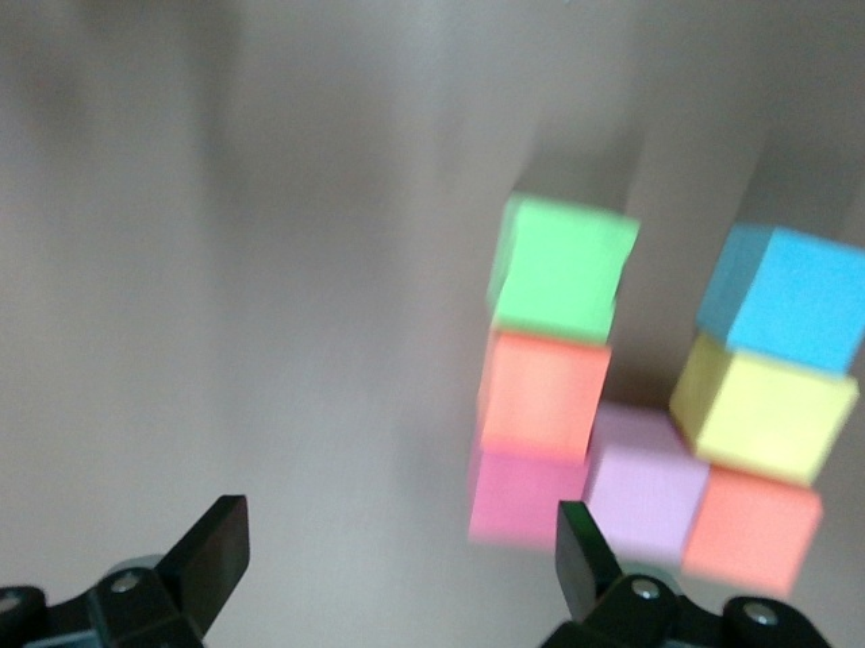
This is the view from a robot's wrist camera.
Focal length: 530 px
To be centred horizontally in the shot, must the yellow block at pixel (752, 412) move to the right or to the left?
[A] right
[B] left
B
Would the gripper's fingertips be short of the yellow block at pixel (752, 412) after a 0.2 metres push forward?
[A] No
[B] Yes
A
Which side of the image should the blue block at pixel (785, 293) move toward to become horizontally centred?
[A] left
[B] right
A
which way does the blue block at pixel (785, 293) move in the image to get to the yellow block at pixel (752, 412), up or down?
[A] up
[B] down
B
